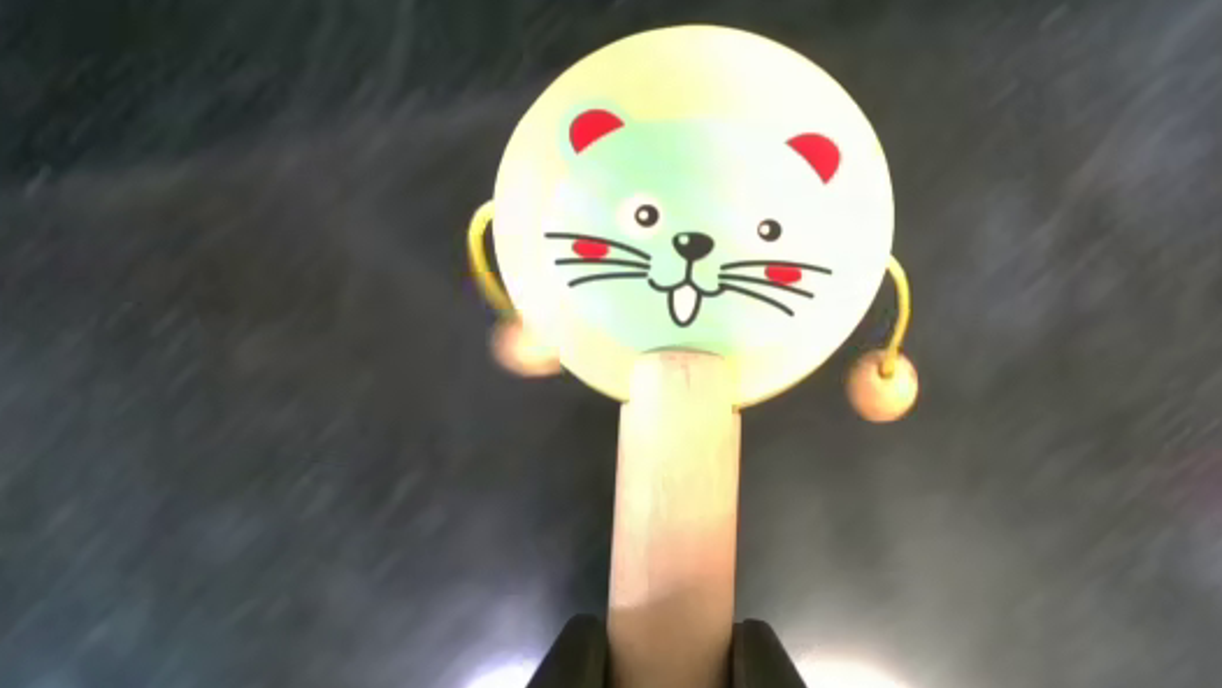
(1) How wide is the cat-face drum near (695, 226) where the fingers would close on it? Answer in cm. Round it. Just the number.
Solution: 5
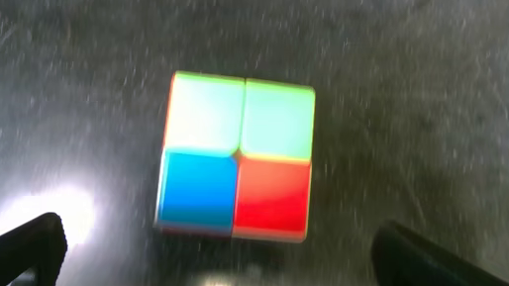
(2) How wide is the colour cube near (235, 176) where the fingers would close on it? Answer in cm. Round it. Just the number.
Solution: 5
